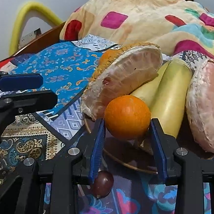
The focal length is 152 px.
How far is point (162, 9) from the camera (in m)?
0.64
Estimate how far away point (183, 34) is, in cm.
38.3
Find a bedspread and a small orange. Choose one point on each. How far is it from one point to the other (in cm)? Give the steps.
Bedspread: pixel (56, 63), depth ≈ 28.4 cm
Small orange: pixel (126, 112), depth ≈ 10.4 cm
Difference across the image ≈ 15.6 cm
Depth difference = 28.4 - 10.4 = 18.0 cm
Straight-line distance = √(difference across the image² + depth difference²) = √(15.6² + 18.0²) = 23.8 cm
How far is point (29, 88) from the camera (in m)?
0.15
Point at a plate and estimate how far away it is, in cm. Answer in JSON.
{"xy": [119, 160], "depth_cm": 12.7}
